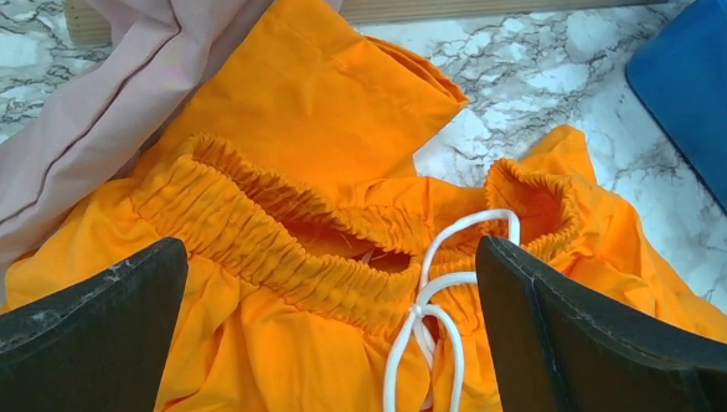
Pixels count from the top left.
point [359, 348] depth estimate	26.1cm.
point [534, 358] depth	10.5cm.
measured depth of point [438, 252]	27.9cm.
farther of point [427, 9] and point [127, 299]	Point [427, 9].
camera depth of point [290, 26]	26.4cm.
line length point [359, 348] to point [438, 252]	6.3cm.
